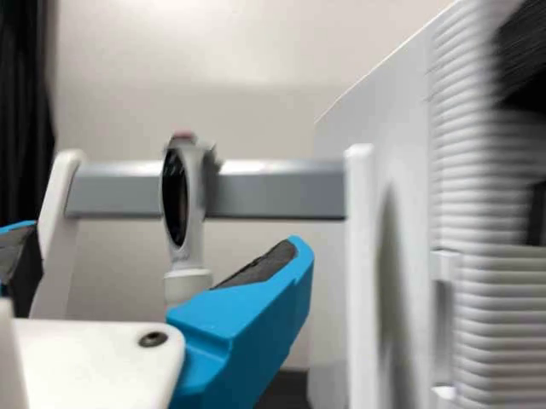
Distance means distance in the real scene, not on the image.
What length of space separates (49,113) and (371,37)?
0.927m

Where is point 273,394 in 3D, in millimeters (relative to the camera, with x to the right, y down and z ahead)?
(1, 344, 680)

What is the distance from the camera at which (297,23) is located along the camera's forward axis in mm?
1033

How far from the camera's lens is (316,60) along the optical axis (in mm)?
1023

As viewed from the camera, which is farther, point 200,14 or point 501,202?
point 200,14

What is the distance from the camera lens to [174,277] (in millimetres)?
286

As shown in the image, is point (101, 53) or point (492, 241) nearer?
point (492, 241)

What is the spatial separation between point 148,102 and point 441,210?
0.987m

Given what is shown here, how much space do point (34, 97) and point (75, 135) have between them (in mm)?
140

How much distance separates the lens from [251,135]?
1021 millimetres

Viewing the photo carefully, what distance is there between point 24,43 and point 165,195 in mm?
997

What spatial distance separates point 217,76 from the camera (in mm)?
1048

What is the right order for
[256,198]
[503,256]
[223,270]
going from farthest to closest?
[223,270] → [256,198] → [503,256]

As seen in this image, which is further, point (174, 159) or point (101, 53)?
point (101, 53)

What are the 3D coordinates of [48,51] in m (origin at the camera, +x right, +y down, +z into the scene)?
(-0.671, -0.461, 1.127)

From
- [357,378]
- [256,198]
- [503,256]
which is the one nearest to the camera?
[503,256]

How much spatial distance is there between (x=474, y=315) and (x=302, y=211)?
13.8cm

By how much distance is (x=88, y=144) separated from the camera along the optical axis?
1081 mm

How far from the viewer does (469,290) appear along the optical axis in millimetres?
219

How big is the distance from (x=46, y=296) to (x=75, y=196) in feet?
0.294

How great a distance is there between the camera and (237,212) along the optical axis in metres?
0.310

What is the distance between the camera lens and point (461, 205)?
0.225 m

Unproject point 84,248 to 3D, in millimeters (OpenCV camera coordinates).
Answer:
(-511, 117, 1019)
